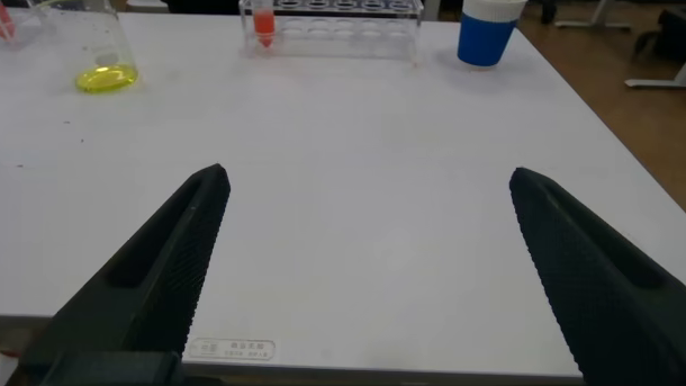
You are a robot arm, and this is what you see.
Report the depth value at the spot at pixel (476, 92). I need it in cm. Return JSON. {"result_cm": 45.7}
nearer the camera? the spot at pixel (209, 365) or the spot at pixel (529, 158)
Return JSON. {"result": "spot at pixel (209, 365)"}
Is the spot at pixel (641, 24) nearer the camera than the spot at pixel (498, 172) is? Return JSON. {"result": false}
Which is at less depth: the spot at pixel (480, 193) or the spot at pixel (539, 6)? Return JSON. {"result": "spot at pixel (480, 193)"}
I'm wondering how far the spot at pixel (498, 172) is from the spot at pixel (476, 92). I need it in cm. Return JSON. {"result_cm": 15.5}
